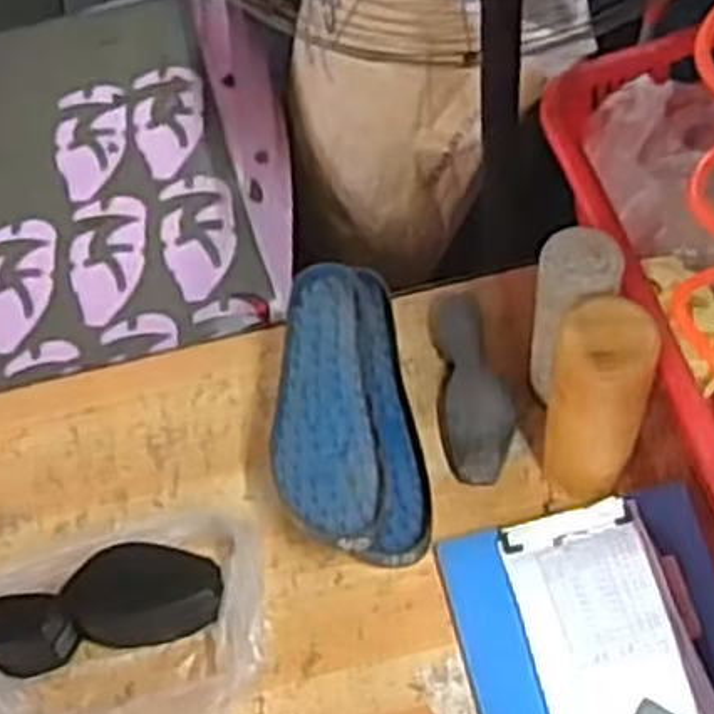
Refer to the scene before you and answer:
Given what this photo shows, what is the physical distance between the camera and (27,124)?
183.5 centimetres

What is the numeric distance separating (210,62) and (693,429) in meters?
1.260

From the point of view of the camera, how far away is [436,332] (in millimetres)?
1089

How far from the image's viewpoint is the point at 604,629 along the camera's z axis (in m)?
0.897

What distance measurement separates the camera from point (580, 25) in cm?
153.5

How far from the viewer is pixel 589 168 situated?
99.7 cm

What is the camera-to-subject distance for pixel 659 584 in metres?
0.919

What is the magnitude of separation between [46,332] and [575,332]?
983mm

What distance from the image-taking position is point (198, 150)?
5.823ft

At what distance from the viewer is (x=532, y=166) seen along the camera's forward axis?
1192mm

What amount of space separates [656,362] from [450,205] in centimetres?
87.7

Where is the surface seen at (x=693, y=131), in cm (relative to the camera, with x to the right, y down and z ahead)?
(30.5, -20.0, 104.3)

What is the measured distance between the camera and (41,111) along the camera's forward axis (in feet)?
6.071

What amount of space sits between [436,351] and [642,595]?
312 mm

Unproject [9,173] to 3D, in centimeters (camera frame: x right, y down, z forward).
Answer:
(-51.9, -26.4, 179.7)

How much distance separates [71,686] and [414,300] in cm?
48.5

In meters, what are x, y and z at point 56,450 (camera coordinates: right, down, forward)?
(-0.284, 0.091, 1.082)

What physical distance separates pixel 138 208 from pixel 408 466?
2.849 ft
